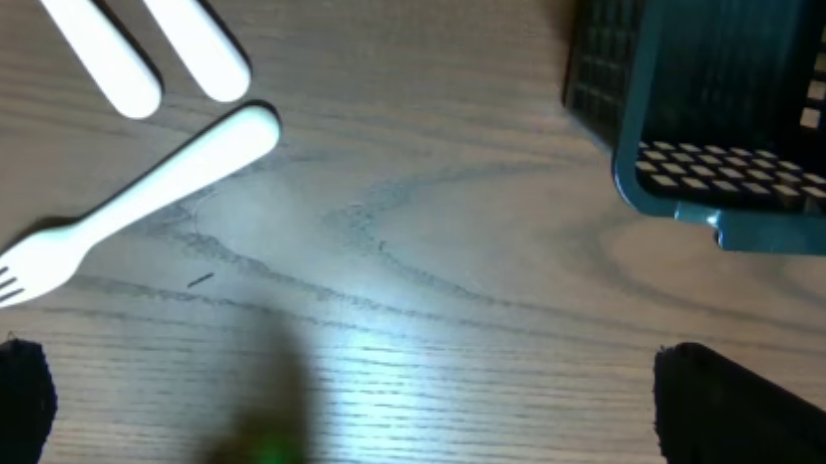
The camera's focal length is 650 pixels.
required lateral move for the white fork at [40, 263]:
Left
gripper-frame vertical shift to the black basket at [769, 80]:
Down 0.03 m
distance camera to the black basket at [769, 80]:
0.30 m
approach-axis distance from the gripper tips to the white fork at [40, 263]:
0.17 m
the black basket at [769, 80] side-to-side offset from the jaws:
Right 0.20 m
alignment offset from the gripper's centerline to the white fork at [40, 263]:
Left 0.14 m; down 0.11 m
